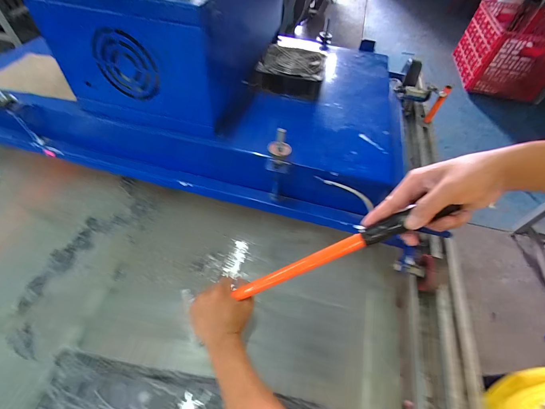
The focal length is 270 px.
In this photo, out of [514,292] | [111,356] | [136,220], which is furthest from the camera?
[514,292]

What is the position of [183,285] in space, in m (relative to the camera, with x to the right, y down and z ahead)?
(-0.169, 0.154, 0.511)

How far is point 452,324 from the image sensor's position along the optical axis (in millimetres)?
476

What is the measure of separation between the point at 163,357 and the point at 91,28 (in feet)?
1.737

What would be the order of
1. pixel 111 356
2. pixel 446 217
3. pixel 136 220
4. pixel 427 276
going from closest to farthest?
pixel 446 217 < pixel 111 356 < pixel 427 276 < pixel 136 220

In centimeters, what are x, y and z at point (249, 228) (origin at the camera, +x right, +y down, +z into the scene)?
(-5.1, 5.3, 60.4)

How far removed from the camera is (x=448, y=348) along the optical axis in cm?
45.8

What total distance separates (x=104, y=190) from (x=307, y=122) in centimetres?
50.3

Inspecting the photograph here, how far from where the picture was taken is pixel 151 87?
46.9cm

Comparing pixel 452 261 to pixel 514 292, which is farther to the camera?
pixel 514 292

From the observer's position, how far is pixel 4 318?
45.5 cm

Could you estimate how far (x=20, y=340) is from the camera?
43.8 cm

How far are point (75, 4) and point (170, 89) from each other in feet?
0.532

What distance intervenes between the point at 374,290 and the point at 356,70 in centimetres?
54.8

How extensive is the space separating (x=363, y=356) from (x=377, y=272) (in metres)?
0.158

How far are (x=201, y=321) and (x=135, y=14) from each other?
1.499 ft

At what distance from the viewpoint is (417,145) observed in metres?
0.861

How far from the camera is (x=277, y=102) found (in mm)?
612

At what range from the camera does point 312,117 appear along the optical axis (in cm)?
56.3

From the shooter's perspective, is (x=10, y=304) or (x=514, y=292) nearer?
(x=10, y=304)

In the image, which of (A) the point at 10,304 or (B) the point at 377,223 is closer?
(B) the point at 377,223

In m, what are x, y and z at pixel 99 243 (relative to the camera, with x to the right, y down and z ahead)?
(-0.357, 0.081, 0.555)

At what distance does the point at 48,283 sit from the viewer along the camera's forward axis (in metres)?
0.497
